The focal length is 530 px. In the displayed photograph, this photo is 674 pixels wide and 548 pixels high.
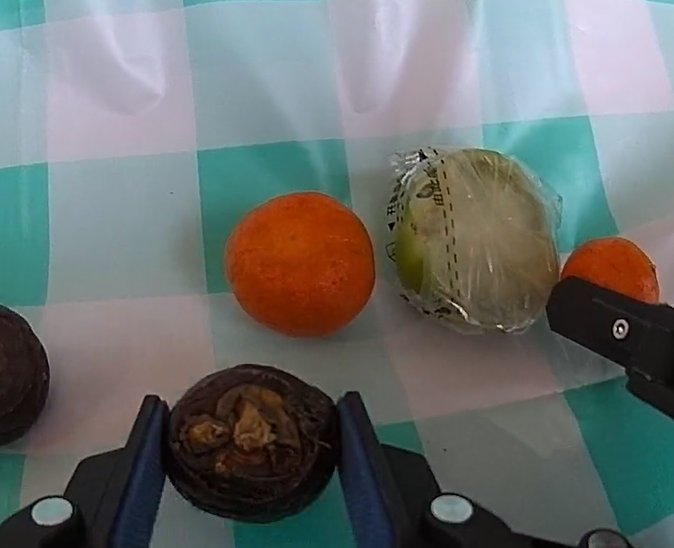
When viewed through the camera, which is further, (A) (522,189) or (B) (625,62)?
(B) (625,62)

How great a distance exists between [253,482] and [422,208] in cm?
9.9

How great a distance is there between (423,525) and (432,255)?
96 millimetres

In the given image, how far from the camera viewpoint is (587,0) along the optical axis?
7.97 inches

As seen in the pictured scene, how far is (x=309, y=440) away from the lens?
10.6cm

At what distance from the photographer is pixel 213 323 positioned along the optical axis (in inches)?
6.66

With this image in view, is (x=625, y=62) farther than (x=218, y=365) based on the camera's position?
Yes

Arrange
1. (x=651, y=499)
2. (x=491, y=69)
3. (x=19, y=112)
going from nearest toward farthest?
(x=651, y=499) → (x=19, y=112) → (x=491, y=69)

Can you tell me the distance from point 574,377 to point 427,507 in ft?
0.396

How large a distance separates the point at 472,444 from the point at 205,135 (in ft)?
0.468

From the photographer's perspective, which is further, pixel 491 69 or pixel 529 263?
pixel 491 69

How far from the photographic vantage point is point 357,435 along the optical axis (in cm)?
10.2

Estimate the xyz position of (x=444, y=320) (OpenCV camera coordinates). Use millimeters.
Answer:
(34, 14, 164)

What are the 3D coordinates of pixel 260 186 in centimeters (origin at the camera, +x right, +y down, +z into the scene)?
(-2.8, -3.2, 19.4)

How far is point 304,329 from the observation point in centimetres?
15.5

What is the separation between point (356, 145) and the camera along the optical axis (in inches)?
7.92

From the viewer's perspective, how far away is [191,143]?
191mm

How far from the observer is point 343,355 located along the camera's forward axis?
168 mm

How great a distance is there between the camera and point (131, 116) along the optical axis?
0.184 metres

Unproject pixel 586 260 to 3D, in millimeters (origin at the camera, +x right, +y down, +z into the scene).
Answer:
(84, -5, 166)

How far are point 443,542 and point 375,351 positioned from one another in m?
0.100

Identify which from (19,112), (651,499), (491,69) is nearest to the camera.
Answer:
(651,499)

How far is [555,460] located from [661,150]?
0.152 meters
